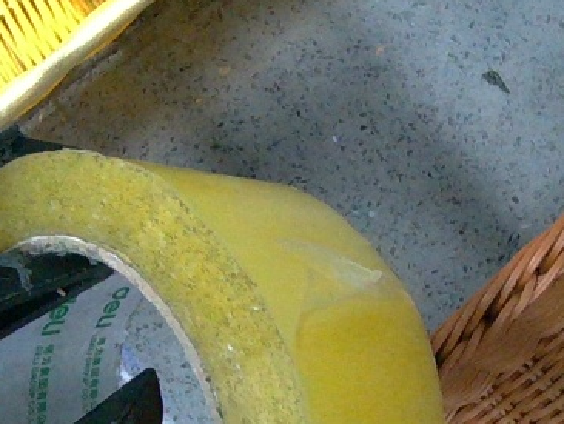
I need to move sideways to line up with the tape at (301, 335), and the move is 1.5 cm to the left.
